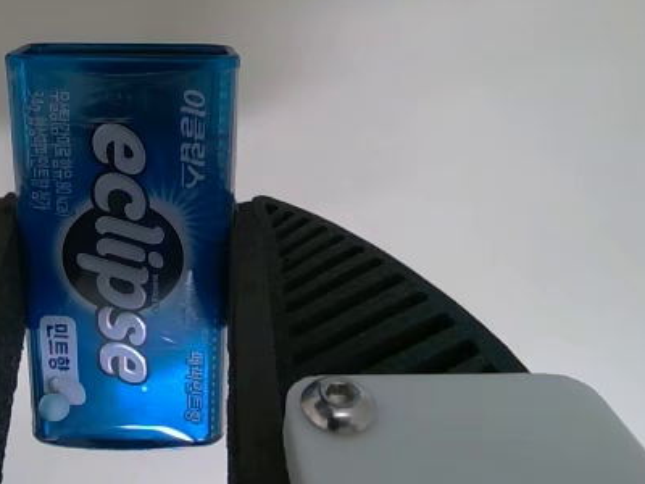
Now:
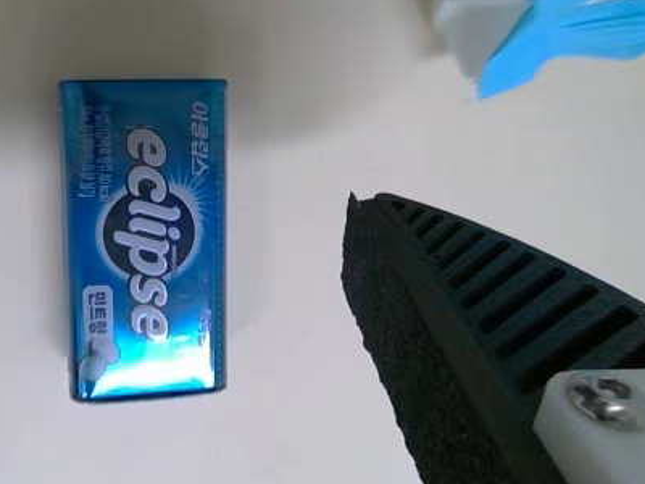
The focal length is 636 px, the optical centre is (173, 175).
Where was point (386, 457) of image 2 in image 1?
hidden
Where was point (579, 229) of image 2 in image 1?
[598, 127]
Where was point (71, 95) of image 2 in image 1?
moved
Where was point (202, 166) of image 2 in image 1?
moved
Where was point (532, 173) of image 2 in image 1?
[553, 64]
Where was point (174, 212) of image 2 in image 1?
moved
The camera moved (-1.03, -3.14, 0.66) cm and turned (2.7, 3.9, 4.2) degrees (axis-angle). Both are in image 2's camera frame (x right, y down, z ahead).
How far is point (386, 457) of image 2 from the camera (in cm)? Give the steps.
Same point in image 1: hidden, so can't triangulate
Depth by eye: about 19.8 cm
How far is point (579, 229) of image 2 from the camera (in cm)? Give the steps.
Same point in image 1: (598, 127)
Lens distortion: small
With the camera's turn undone = (598, 127) rotated by (-2.7, -3.9, -4.2) degrees = (533, 130)
Disparity in y = 130 - 229 = -99 px
Pixels from centre = 130 - 175 = -45 px
Depth = (focal length * move down - pixels from centre * move ahead) / disparity = (636 * (-3.14) - (-45) * 0.66) / (-99) = (-1997.04 - (-29.7)) / (-99) = -1967.34 / (-99) = 19.9 cm
